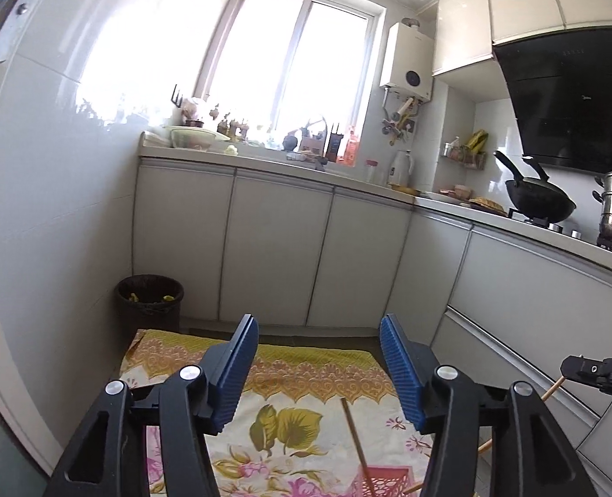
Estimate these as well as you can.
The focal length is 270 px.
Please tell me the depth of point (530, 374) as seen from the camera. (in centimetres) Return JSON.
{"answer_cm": 50.7}
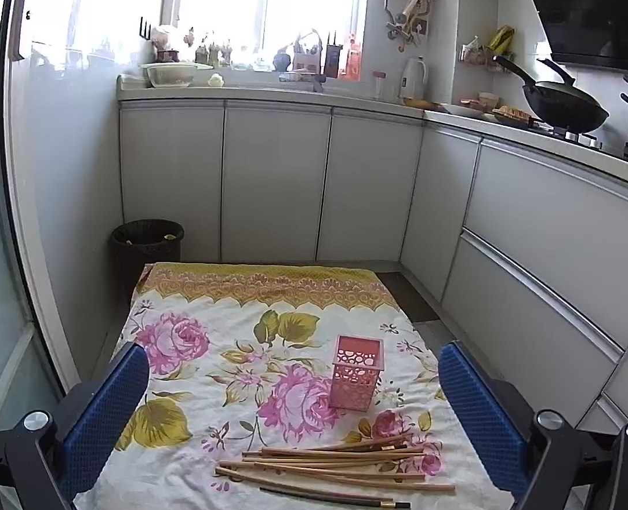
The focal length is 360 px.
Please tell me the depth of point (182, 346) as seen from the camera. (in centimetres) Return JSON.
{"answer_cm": 62.9}
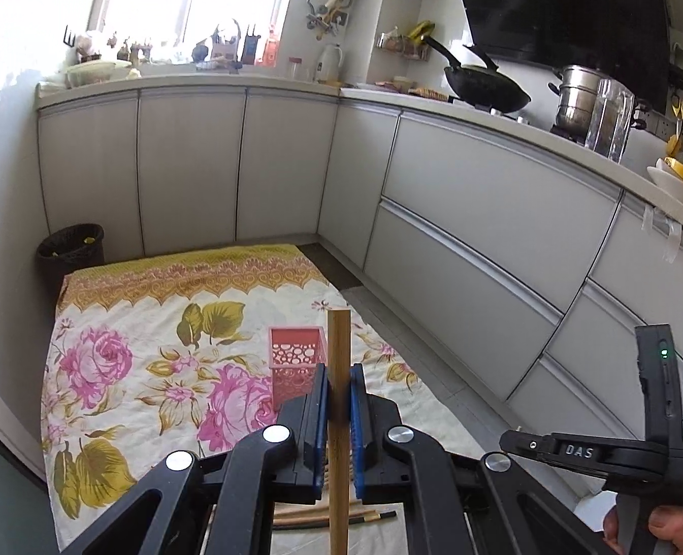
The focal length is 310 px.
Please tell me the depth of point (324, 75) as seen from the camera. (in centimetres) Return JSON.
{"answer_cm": 147.4}
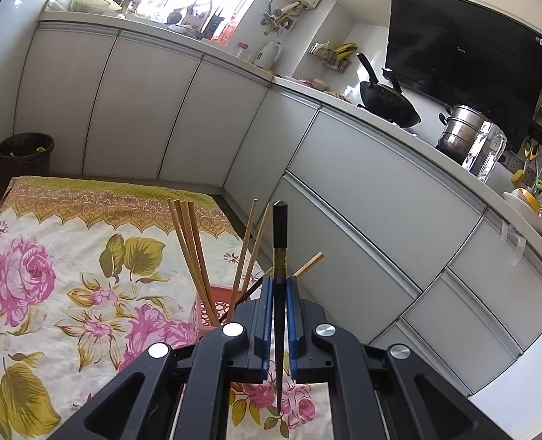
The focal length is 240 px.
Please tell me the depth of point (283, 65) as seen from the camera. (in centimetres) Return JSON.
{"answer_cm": 143.1}
